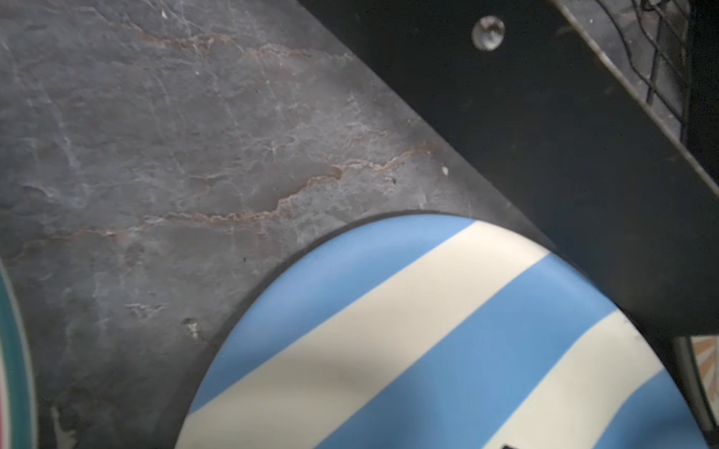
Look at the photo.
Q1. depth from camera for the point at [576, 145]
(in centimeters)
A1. 11.6cm

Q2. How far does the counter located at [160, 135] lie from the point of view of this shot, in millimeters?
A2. 113mm

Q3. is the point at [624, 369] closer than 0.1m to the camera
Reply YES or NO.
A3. NO

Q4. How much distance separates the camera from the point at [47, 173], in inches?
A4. 3.8in

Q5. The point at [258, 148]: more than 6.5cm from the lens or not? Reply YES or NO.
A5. YES

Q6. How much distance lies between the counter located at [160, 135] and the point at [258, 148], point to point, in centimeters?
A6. 3.2cm

